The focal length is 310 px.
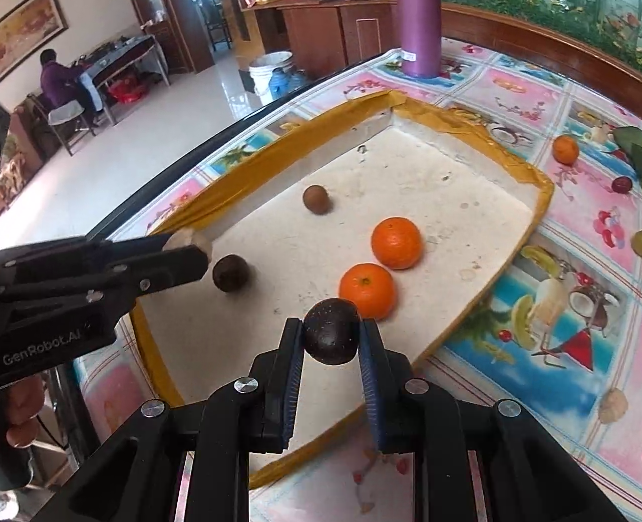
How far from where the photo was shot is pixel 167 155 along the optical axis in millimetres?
1906

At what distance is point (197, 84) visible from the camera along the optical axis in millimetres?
2692

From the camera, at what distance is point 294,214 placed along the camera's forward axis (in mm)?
252

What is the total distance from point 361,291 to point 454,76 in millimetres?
400

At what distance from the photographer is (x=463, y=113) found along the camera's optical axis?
1.012 feet

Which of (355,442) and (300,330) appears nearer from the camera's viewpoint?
(300,330)

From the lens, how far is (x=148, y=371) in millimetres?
144

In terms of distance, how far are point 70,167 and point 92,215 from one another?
4.416ft

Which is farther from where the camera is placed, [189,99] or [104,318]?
[189,99]

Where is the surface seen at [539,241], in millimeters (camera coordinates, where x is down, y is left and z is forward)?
(-14, -171, 197)

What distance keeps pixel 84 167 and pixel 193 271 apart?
3.143 m

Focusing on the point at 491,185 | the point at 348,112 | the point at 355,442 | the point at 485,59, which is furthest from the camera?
the point at 485,59

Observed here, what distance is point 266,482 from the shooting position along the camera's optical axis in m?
0.121

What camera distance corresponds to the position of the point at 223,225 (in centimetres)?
25.0

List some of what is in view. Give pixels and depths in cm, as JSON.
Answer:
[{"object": "dark round fruit", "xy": [331, 331], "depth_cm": 11.4}]

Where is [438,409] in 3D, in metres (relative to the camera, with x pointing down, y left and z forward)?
(0.038, -0.030, 0.068)

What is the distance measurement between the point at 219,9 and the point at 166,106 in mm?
2043

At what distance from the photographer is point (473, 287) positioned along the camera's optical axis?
18.7cm
